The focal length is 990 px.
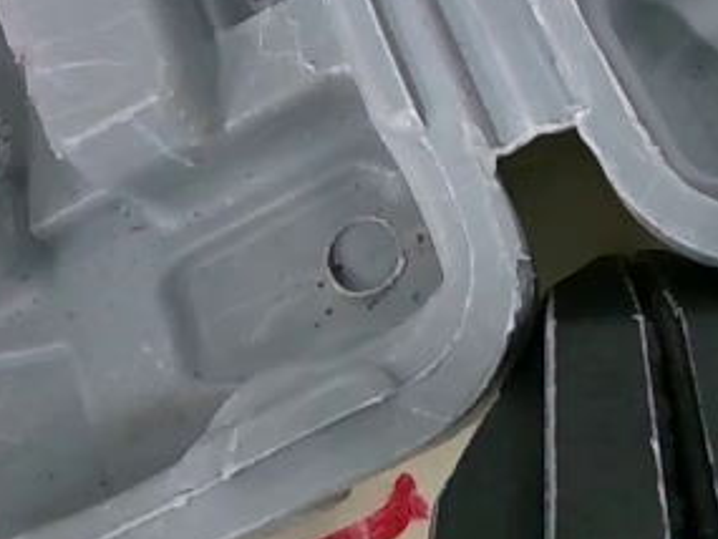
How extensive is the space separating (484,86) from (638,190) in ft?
0.053

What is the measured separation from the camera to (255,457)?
0.082 metres

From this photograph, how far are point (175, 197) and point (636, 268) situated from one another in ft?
0.162

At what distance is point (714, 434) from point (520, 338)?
0.019 m

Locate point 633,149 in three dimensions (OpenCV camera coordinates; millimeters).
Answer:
(21, -9, 75)

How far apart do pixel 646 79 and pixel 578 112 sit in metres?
0.015

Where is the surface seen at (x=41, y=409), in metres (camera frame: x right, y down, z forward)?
(-0.033, 0.015, 0.114)

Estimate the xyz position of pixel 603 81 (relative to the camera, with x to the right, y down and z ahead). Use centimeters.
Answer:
(2.0, -1.5, 7.7)

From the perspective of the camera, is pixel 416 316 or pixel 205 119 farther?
pixel 205 119

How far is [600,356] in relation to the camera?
0.237ft

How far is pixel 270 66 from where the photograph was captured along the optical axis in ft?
0.330

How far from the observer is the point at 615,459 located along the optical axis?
62 mm

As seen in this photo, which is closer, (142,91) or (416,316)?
(416,316)

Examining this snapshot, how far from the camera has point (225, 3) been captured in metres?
0.106

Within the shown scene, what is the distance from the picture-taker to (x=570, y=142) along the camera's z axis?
3.64 inches

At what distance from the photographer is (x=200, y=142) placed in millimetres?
102

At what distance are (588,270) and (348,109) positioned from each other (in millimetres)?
30

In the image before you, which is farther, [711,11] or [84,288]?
[84,288]

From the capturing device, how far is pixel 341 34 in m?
0.088

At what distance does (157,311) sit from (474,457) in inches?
2.07

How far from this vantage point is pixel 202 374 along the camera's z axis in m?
0.108
